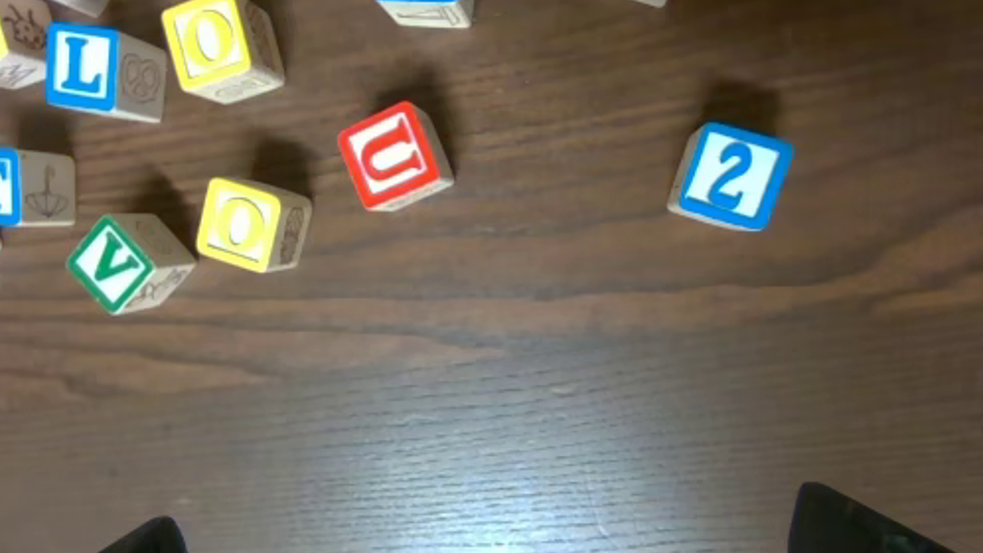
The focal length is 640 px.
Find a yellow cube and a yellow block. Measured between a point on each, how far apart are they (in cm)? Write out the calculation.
Yellow cube: at (220, 30), depth ≈ 23.0 cm
Yellow block: at (241, 206), depth ≈ 23.9 cm
Difference in the image plane ≈ 6.2 cm
Depth difference = 23.9 − 23.0 = 0.9 cm
Distance = √(difference in the image plane² + depth difference²) = √(6.2² + 0.9²) = 6.3 cm
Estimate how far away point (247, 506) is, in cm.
29.4
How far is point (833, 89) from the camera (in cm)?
22.8
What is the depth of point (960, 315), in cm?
23.3
